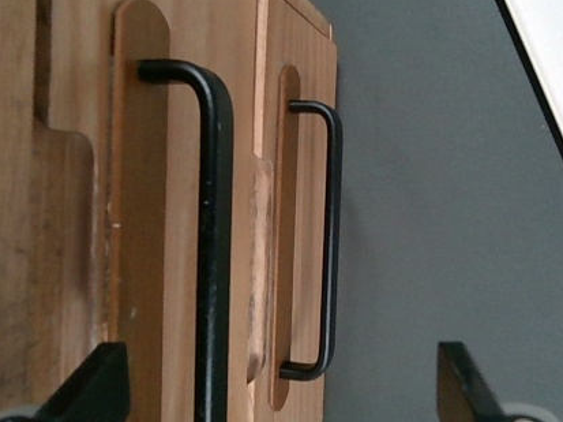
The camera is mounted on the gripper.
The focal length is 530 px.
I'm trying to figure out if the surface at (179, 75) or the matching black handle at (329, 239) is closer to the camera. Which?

the surface at (179, 75)

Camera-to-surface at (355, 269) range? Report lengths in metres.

0.445 meters

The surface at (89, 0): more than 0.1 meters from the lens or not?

yes

